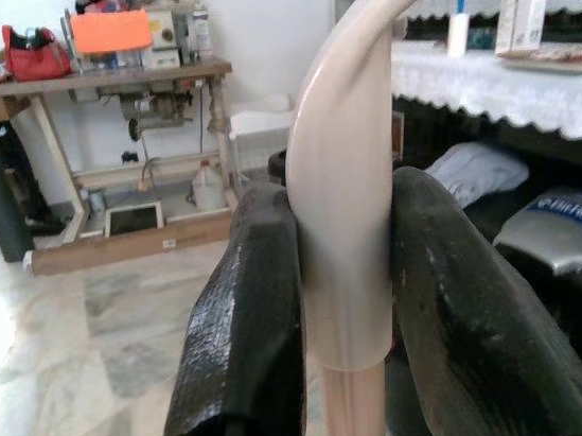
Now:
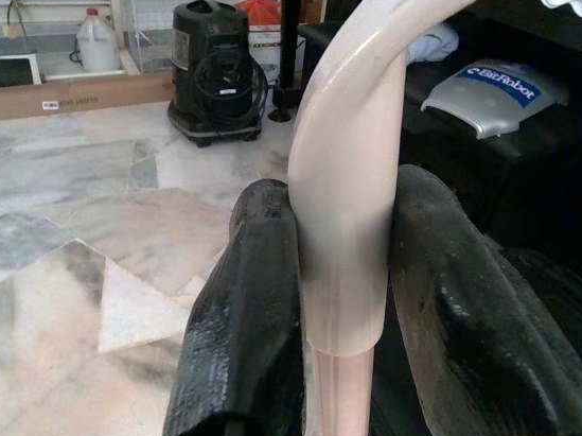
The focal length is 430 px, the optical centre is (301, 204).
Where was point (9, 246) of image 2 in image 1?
[129, 376]
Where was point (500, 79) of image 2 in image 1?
[575, 209]
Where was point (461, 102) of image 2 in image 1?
[533, 237]
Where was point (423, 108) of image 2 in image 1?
[495, 244]
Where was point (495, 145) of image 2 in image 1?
[577, 282]
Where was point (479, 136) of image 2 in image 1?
[556, 273]
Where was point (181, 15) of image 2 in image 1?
[274, 162]
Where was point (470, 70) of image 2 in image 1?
[541, 202]
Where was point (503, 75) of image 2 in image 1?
[577, 205]
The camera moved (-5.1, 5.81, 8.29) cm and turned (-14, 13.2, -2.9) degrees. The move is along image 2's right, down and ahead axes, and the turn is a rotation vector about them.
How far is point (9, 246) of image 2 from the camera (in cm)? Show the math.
Match in image 1: (129, 376)
Lens distortion: small
Corrected for the turn = (129, 376) rotated by (14, -13.2, 2.9) degrees = (10, 265)
Disparity in y = 265 − 246 = 19 px
Pixels from centre = 265 − 204 = 61 px
Depth = (focal length × move down − pixels from centre × move ahead) ÷ disparity = (430 × 5.81 − 61 × 8.29) ÷ 19 = (2498.3 − 505.69) ÷ 19 = 1992.61 ÷ 19 = 104.9 cm
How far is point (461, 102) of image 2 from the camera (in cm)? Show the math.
Match in image 1: (533, 237)
Lens distortion: small
Corrected for the turn = (533, 237) rotated by (14, -13.2, 2.9) degrees = (419, 141)
Disparity in x = 419 − 461 = -42 px
Pixels from centre = 419 − 301 = 118 px
Depth = (focal length × move right − pixels from centre × move ahead) ÷ disparity = (430 × (-5.1) − 118 × 8.29) ÷ (-42) = (-2193 − 978.22) ÷ (-42) = -3171.22 ÷ (-42) = 75.5 cm
